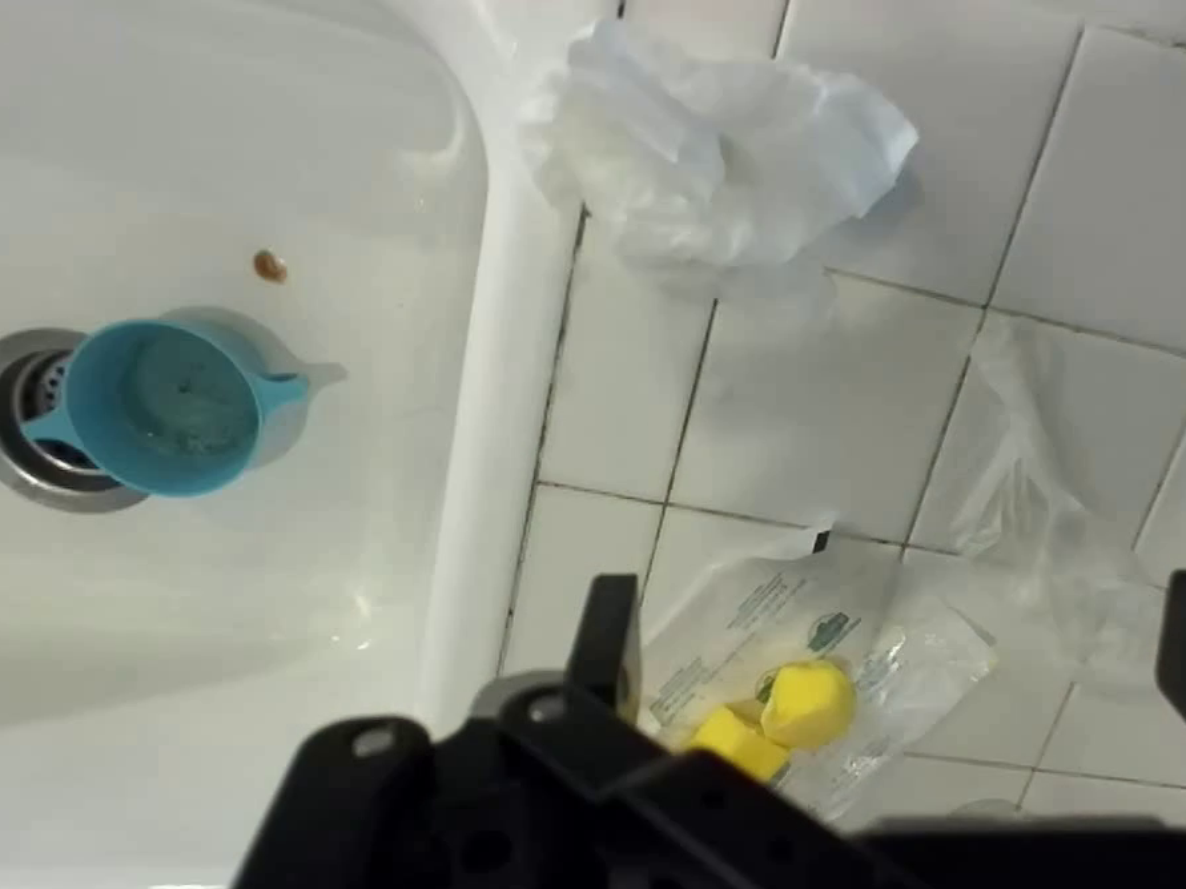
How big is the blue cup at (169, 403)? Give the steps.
Physical size ~ 9.7 cm
Edge pixels: (117, 482), (223, 324)
Apparent size = sqrt((223 - 117)**2 + (482 - 324)**2) = 190 px
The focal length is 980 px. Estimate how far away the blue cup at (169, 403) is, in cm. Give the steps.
Depth = focal length * physical size / apparent size = 980 * 9.7 / 190 = 50.0 cm
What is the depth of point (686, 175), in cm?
33.3
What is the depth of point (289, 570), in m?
0.593
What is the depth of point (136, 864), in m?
0.457
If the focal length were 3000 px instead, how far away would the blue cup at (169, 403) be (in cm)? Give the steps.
Depth = focal length * physical size / apparent size = 3000 * 9.7 / 190 = 153.2 cm
